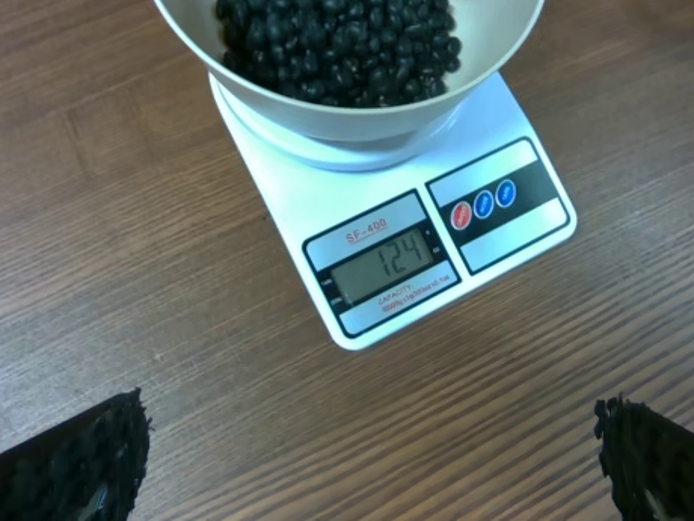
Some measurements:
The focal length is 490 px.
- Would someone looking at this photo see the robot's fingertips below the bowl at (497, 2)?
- yes
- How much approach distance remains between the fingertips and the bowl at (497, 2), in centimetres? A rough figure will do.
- approximately 19 centimetres
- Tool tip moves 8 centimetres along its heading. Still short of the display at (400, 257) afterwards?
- yes
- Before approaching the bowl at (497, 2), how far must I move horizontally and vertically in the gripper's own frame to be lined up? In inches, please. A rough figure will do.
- right: 2 inches and up: 3 inches
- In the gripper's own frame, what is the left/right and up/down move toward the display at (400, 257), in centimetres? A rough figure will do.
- right: 1 centimetre, down: 4 centimetres
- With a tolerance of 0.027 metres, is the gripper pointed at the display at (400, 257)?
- no
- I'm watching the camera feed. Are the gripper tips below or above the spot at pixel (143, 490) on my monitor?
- above
